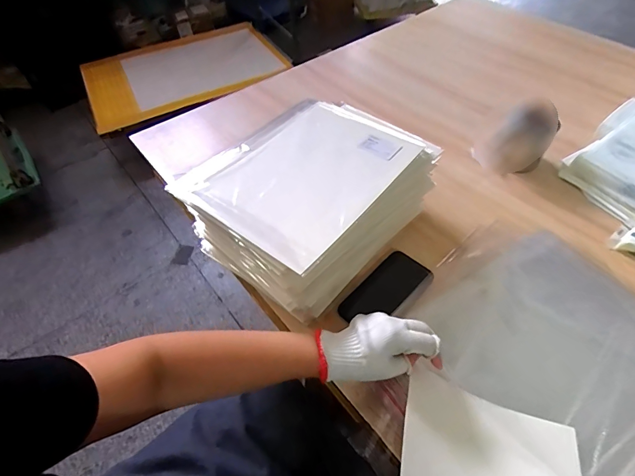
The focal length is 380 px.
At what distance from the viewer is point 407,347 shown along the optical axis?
1.389 feet

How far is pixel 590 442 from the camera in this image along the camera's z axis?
438 mm

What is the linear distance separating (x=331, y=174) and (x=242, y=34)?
6.362 ft

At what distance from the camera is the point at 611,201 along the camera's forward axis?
0.657m

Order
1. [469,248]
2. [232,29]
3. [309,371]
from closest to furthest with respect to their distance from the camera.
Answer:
[309,371], [469,248], [232,29]

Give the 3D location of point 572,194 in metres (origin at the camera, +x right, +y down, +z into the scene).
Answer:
(0.463, -0.080, 0.689)

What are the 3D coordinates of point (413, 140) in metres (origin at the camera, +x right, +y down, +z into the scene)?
(0.150, -0.152, 0.590)

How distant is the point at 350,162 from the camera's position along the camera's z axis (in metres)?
0.565

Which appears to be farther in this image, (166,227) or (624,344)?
(166,227)

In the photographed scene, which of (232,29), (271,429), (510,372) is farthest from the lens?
(232,29)

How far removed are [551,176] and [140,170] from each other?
2.070 meters

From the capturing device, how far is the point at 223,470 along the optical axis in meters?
0.496

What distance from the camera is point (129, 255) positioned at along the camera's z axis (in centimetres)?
163.9

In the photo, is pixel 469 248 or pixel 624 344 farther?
pixel 469 248

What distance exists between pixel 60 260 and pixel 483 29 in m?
1.833

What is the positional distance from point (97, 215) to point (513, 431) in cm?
191.7

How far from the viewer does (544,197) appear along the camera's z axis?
68.8 centimetres

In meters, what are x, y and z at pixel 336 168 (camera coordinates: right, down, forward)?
(0.029, -0.103, 0.560)

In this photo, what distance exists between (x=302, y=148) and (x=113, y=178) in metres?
1.824

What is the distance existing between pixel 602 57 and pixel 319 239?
2.770 ft

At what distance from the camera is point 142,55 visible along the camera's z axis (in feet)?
7.180

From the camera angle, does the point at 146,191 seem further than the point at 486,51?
Yes

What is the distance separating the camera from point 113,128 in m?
1.852
